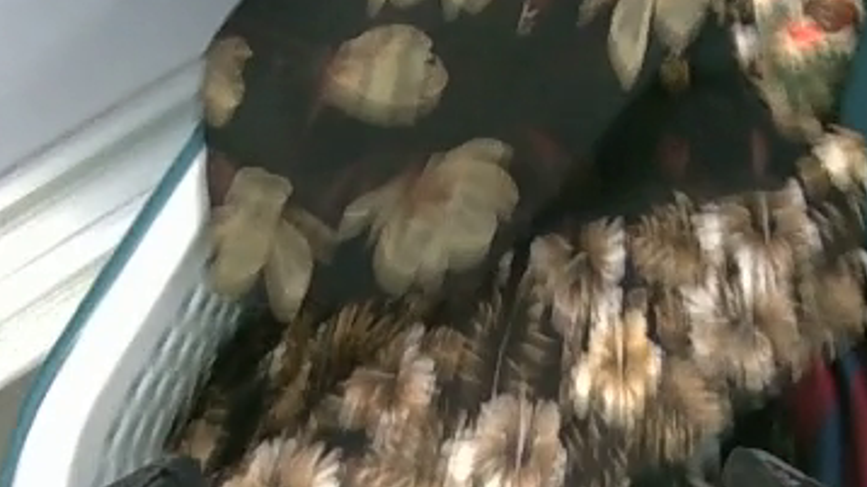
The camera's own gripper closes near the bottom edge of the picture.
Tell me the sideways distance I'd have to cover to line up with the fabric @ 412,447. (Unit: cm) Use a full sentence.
With respect to the gripper tips, the lateral displacement of the fabric @ 412,447 is 1.2 centimetres left.
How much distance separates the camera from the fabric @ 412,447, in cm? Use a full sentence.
The range from the camera to the fabric @ 412,447 is 23.1 centimetres.
